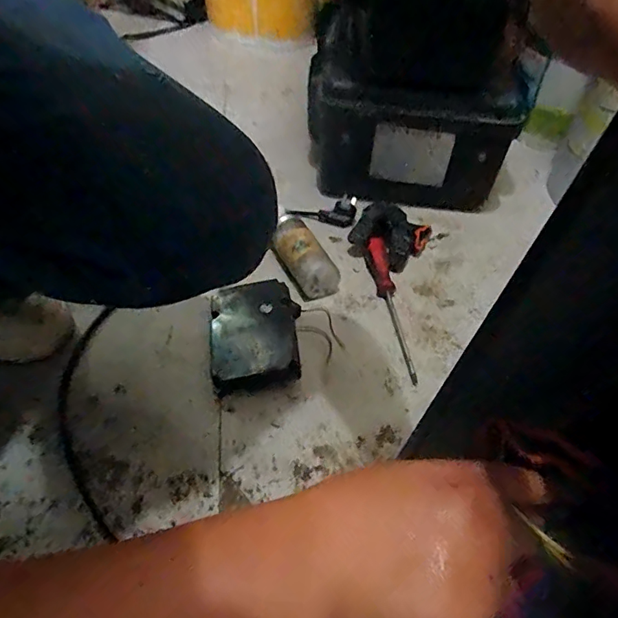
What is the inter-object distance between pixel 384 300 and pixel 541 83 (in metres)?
0.599

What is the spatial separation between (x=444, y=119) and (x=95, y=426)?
2.033 ft

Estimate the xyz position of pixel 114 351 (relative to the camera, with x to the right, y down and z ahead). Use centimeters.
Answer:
(-22.7, 5.5, 59.6)

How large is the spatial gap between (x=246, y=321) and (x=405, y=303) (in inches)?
8.78

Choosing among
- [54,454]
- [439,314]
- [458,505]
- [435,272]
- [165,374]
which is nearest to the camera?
[458,505]

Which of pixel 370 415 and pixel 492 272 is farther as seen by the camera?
pixel 492 272

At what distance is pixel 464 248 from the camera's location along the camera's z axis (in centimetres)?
74.0

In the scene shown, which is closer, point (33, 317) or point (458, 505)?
point (458, 505)

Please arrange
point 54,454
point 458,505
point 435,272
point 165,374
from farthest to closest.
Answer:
1. point 435,272
2. point 165,374
3. point 54,454
4. point 458,505

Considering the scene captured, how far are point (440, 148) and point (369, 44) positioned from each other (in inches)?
6.70

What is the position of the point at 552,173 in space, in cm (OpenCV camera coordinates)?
(48.4, -26.4, 94.5)

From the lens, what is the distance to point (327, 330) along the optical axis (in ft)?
2.021

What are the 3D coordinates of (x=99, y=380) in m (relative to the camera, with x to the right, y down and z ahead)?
(-0.234, 0.084, 0.567)

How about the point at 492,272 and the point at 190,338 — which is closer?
the point at 190,338

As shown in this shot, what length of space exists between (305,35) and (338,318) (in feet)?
2.606

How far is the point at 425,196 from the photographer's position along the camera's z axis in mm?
807

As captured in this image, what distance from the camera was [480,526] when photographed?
178 millimetres

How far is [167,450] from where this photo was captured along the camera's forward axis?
507mm

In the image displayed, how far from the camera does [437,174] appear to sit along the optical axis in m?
0.770

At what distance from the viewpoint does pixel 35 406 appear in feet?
1.767

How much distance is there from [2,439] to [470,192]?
714 mm

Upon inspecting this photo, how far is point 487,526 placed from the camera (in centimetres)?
17.8

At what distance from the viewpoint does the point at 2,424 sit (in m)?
0.525
